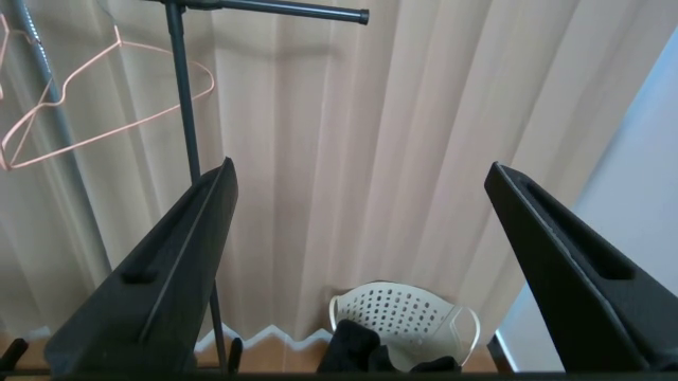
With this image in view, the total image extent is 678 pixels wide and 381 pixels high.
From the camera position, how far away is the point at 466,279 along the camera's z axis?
1.21 m

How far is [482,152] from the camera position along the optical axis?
2.995 feet

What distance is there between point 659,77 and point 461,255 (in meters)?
0.69

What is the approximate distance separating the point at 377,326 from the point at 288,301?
1.222 ft

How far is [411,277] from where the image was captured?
1235 millimetres

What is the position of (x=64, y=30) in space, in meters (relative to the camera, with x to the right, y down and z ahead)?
(-0.575, -0.341, 0.715)

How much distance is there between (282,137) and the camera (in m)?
0.91

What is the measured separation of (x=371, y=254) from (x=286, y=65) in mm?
644

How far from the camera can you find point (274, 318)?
137.0cm

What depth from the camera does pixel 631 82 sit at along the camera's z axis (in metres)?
0.81

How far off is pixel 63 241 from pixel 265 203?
0.65 metres

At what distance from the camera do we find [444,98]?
82.6 cm

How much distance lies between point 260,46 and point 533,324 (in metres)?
1.24

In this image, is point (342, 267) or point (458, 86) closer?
point (458, 86)

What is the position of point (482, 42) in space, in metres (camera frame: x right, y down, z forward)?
(0.317, -0.327, 0.751)

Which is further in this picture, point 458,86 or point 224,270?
point 224,270

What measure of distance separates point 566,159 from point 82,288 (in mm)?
1582

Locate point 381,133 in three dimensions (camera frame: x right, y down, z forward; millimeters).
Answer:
(111, -147, 873)

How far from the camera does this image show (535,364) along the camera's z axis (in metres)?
1.18

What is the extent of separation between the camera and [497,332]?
4.561ft

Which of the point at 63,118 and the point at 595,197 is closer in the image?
the point at 63,118
